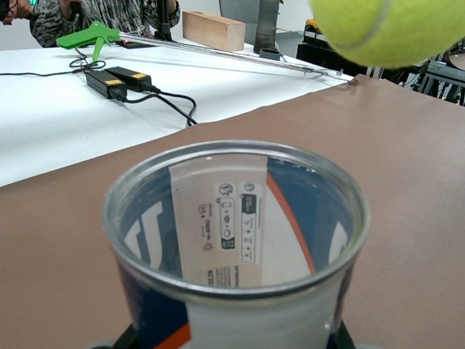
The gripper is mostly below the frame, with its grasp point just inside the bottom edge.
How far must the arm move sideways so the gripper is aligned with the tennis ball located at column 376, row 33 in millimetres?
63 millimeters to the right
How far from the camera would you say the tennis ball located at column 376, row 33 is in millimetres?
150 millimeters
